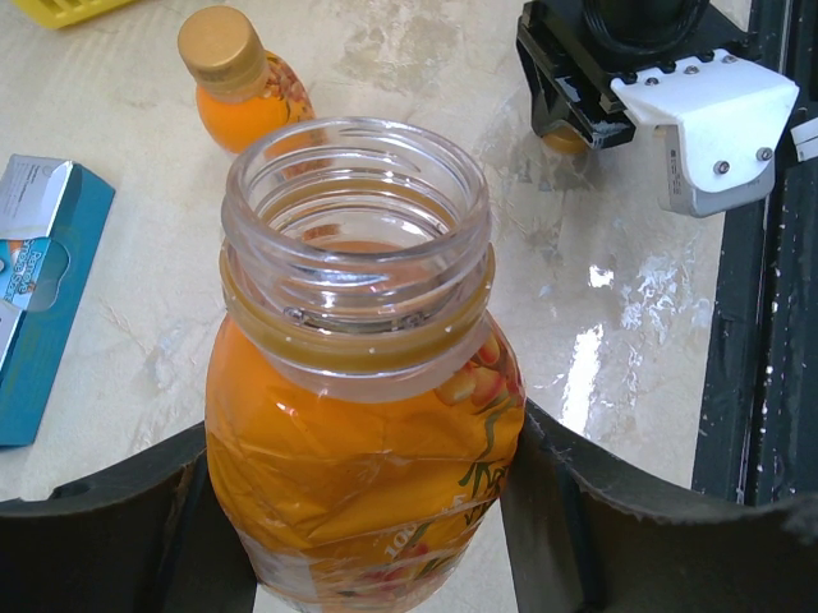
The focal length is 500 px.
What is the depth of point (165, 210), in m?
0.358
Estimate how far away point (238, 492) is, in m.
0.082
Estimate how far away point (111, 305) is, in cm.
34.2
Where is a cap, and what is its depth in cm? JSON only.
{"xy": [223, 54], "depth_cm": 24.7}
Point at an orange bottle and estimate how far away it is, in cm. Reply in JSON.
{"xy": [251, 95], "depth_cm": 27.0}
